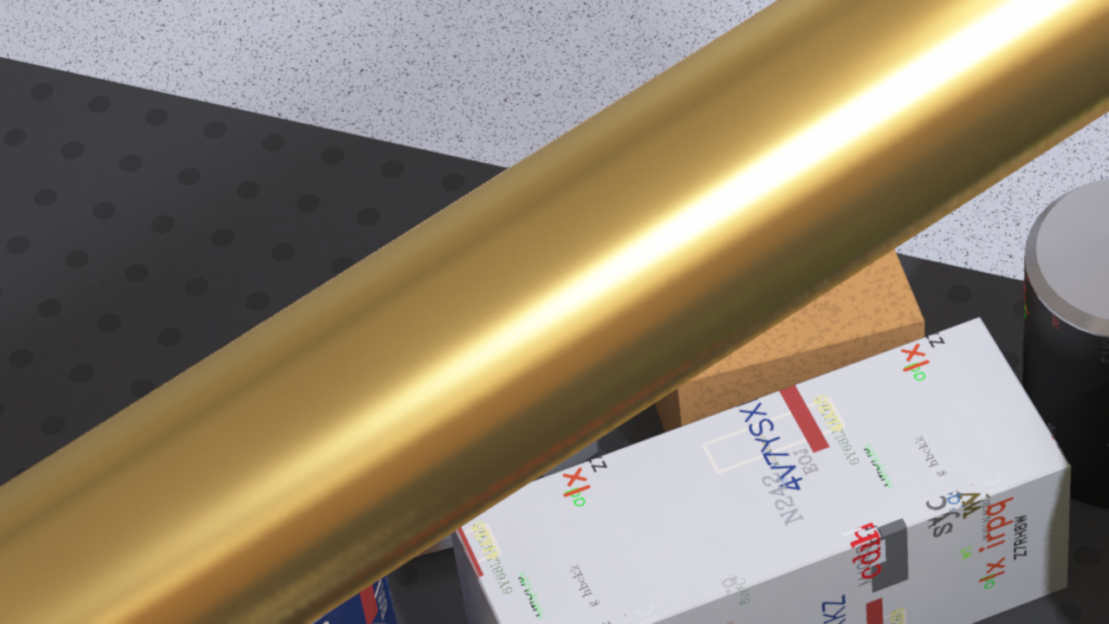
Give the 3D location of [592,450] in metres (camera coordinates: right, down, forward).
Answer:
(0.014, 0.052, 1.403)

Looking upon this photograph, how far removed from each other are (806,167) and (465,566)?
2.022ft

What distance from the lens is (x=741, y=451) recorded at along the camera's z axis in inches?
51.41

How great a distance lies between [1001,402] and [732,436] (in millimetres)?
95

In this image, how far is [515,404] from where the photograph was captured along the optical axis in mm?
695

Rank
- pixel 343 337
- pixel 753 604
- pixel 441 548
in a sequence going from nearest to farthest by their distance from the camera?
pixel 343 337
pixel 753 604
pixel 441 548

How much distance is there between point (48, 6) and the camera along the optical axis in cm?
256.3

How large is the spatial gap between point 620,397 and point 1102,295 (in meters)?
0.613

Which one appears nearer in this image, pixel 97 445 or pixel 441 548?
pixel 97 445

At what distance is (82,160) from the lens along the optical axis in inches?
59.97

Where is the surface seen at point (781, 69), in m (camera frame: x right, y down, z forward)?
(0.043, -0.046, 0.707)

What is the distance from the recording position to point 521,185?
707 millimetres

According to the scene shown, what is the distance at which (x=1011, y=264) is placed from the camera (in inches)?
92.22

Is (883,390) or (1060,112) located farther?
(883,390)

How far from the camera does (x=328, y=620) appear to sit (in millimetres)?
1267

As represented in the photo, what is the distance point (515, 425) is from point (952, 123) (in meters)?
0.102

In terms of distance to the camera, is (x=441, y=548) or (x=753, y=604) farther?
(x=441, y=548)

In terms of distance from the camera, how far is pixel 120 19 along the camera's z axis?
8.361 feet

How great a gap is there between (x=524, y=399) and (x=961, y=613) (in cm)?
66.2

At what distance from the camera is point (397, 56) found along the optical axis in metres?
2.503

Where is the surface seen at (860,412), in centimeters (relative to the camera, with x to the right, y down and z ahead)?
(10.8, 3.6, 131.2)

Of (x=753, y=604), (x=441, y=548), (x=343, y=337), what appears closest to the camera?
(x=343, y=337)

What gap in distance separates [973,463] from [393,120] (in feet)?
3.983
